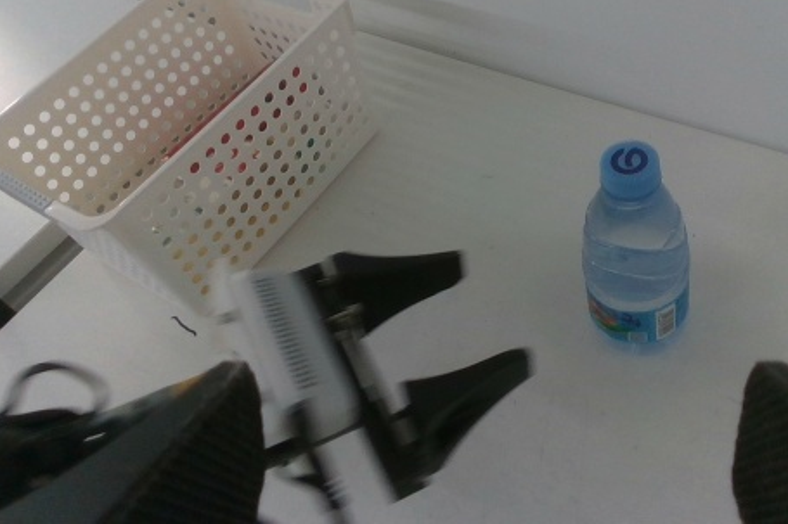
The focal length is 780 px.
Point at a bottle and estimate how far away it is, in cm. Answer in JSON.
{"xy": [636, 236], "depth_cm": 43.3}
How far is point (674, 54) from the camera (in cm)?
60.8
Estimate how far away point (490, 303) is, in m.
0.567
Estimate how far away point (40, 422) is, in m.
0.360
